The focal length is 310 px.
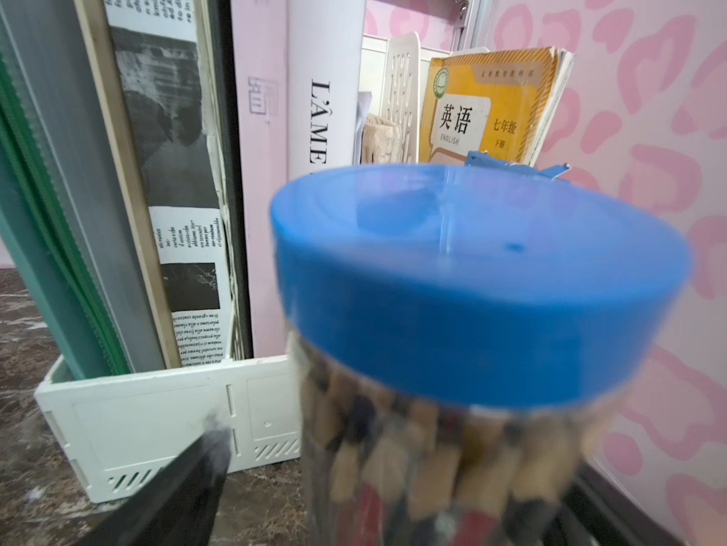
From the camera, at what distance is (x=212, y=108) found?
15.9 centimetres

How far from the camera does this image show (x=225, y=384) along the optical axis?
174 millimetres

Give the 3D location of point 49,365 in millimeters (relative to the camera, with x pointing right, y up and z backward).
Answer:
(-269, -74, -268)

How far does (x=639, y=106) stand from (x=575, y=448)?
0.272 metres

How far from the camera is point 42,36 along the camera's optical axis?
0.118 m

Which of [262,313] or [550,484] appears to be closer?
[550,484]

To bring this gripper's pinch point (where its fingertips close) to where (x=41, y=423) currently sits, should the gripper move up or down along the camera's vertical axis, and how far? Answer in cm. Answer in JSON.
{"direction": "down", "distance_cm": 5.0}

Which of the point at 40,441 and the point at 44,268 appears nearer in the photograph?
the point at 44,268

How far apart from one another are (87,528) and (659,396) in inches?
16.45

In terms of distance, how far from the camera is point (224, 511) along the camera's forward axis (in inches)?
7.44

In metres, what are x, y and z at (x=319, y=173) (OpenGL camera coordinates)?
(-0.025, 0.054, -0.178)

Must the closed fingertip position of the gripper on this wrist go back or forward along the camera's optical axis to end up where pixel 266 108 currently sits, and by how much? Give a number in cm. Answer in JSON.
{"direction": "forward", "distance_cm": 3.6}

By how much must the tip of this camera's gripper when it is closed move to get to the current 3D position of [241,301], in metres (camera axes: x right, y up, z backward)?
(-0.071, 0.036, -0.077)

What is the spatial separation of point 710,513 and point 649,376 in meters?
0.093

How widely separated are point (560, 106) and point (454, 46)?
199mm

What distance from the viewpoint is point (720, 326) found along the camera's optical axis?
0.713 ft

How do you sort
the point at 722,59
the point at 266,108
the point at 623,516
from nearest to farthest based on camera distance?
the point at 623,516 → the point at 266,108 → the point at 722,59

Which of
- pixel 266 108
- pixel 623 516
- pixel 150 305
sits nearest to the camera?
pixel 623 516

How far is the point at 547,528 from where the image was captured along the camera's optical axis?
3.08 inches

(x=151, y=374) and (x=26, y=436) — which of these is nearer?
(x=151, y=374)

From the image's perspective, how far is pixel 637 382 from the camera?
0.876 feet

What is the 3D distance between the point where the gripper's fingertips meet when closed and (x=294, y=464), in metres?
0.152

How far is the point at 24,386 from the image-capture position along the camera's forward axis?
249 millimetres

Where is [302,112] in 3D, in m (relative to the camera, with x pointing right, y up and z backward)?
(-0.035, 0.087, -0.179)

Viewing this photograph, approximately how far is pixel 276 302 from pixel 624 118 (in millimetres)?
336

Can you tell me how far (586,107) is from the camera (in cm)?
30.4

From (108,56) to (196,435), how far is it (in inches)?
7.41
